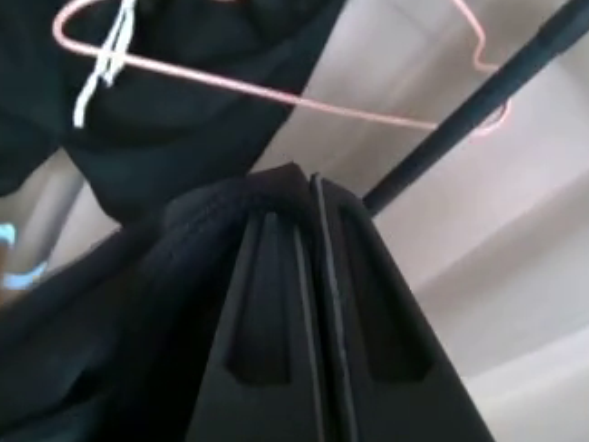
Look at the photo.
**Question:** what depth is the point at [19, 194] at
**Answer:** 124.9 cm

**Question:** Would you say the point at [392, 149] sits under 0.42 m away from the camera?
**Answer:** No

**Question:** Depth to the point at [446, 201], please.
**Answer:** 73.2 cm

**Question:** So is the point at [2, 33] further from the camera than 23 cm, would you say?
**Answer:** Yes

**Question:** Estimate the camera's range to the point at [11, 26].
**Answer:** 52.5 cm

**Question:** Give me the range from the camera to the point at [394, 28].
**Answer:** 67.1 cm

